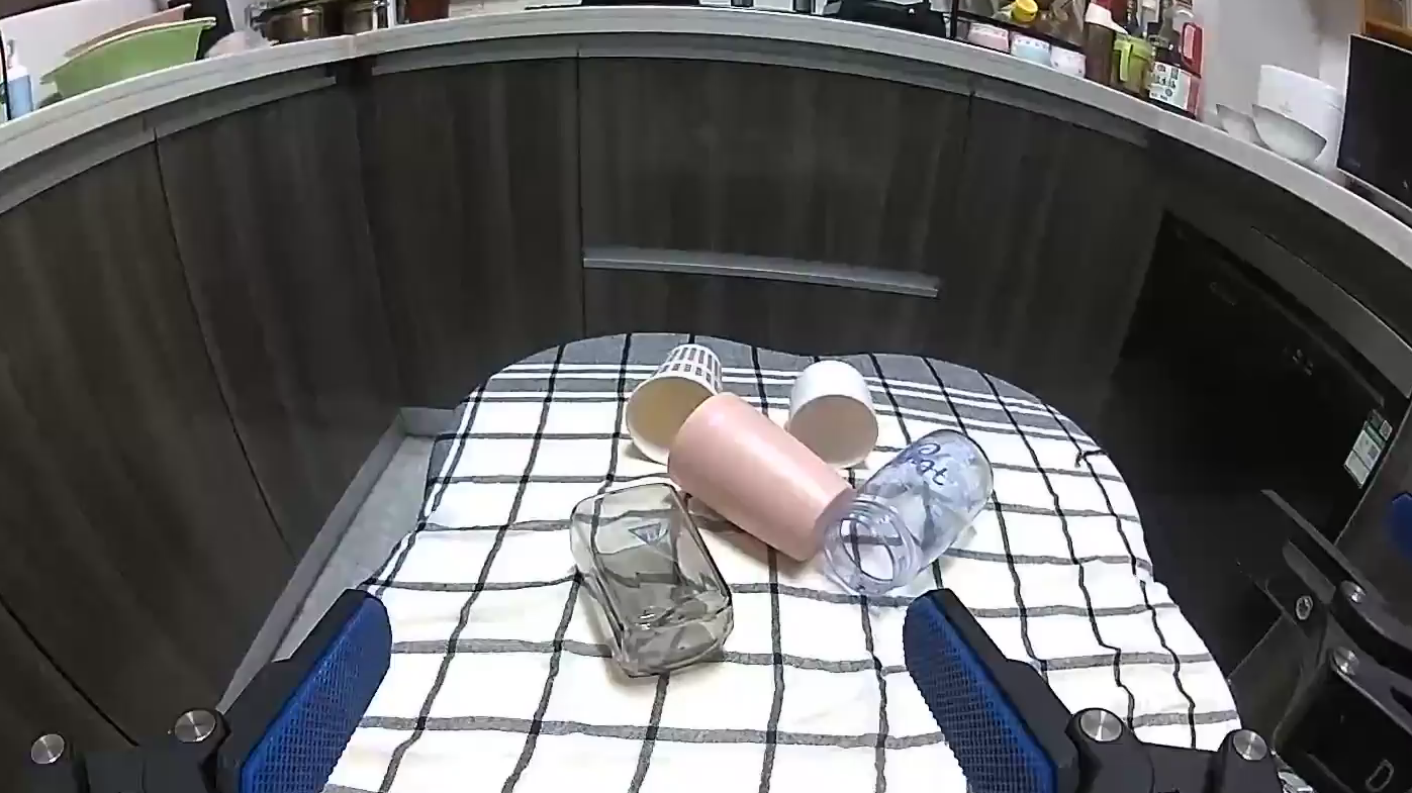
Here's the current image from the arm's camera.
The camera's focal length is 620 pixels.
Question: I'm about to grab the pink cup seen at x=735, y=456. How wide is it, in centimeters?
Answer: 6.6 centimeters.

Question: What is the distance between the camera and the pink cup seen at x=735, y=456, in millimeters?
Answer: 383 millimeters.

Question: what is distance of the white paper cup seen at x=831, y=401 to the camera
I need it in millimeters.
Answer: 431 millimeters.

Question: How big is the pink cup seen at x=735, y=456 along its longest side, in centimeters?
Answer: 11.1 centimeters.

